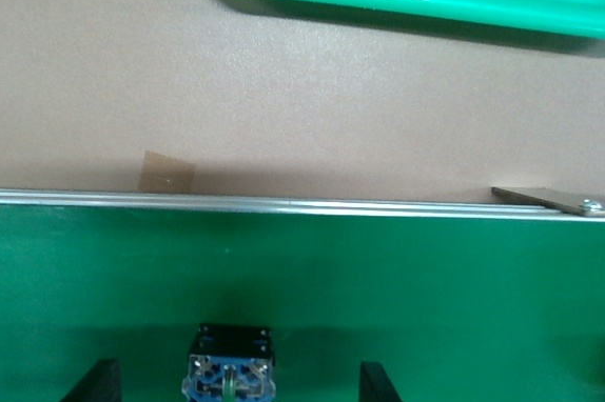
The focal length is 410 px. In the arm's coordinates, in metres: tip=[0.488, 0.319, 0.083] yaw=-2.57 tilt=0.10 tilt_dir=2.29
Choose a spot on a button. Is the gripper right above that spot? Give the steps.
Button: at (229, 390)
Spot straight below the gripper: (243, 372)
Offset right in the picture: about -0.005 m
Offset up in the picture: about 0.002 m
Picture right, in the arm's axes = (cos(yaw), sin(yaw)) = (cos(-2.57), sin(-2.57)) = (-0.841, -0.541)
Picture up, in the arm's axes = (-sin(yaw), cos(yaw)) = (0.541, -0.841)
Move = offset right * picture right + offset up * picture up = -0.005 * (-0.841, -0.541) + 0.002 * (0.541, -0.841) = (0.005, 0.001) m
Target = tip + move = (0.488, 0.319) + (0.005, 0.001) = (0.493, 0.320) m
Distance to move = sqrt(0.005^2 + 0.001^2) = 0.005 m
Lined up (within 0.02 m)? 0.005 < 0.02, so yes
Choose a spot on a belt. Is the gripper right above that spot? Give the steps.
Belt: at (405, 286)
Spot straight below the gripper: (243, 372)
Offset right in the picture: about 0.070 m
Offset up in the picture: about 0.029 m
Picture right, in the arm's axes = (cos(yaw), sin(yaw)) = (cos(-2.57), sin(-2.57)) = (-0.841, -0.541)
Picture up, in the arm's axes = (-sin(yaw), cos(yaw)) = (0.541, -0.841)
Move = offset right * picture right + offset up * picture up = 0.070 * (-0.841, -0.541) + 0.029 * (0.541, -0.841) = (-0.043, -0.062) m
Target = tip + move = (0.488, 0.319) + (-0.043, -0.062) = (0.445, 0.257) m
Distance to move = sqrt((-0.043)^2 + (-0.062)^2) = 0.075 m
Lined up (within 0.02 m)? 0.075 >= 0.02, so no
